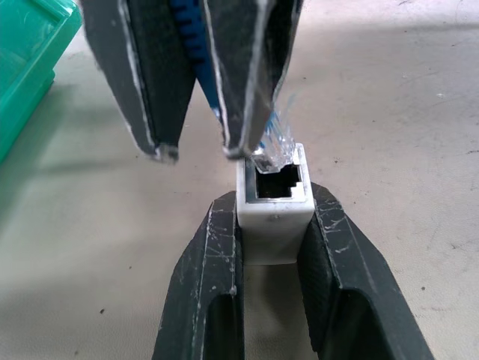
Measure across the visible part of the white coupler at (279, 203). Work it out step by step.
Physical size ≈ 1.8 cm
Opposite edges: (236, 208), (314, 199)
Apparent size = sqrt((314 - 236)^2 + (208 - 199)^2) = 79 px
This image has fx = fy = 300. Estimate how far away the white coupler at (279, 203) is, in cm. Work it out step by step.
Depth = focal length * physical size / apparent size = 300 * 1.8 / 79 = 6.8 cm
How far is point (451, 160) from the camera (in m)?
0.106
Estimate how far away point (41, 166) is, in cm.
12.5
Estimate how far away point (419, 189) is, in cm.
10.1
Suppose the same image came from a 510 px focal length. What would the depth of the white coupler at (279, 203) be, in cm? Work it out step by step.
Depth = focal length * physical size / apparent size = 510 * 1.8 / 79 = 11.6 cm
